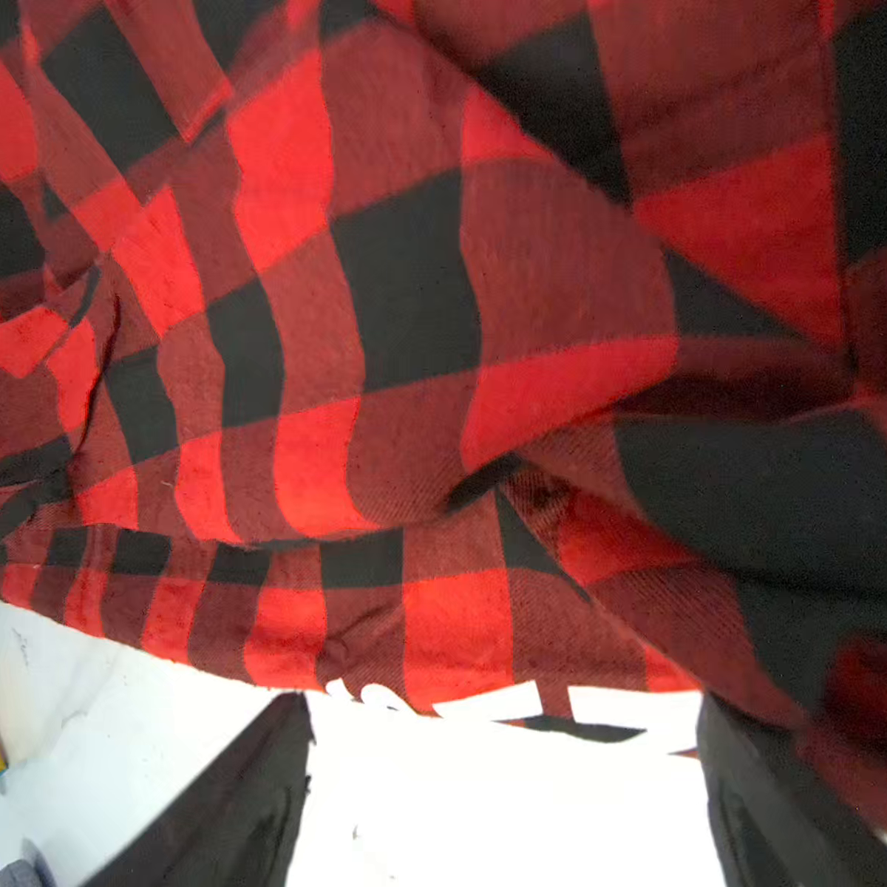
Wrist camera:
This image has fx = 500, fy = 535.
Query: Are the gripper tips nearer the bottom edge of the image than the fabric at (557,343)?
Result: Yes.
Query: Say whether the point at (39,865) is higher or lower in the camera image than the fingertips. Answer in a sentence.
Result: The point at (39,865) is lower in the camera image.
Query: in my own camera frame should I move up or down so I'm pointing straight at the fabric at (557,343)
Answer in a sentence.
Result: Head up to aim at the fabric.
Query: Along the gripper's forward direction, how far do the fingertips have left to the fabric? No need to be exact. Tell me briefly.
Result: Close to 3 centimetres.
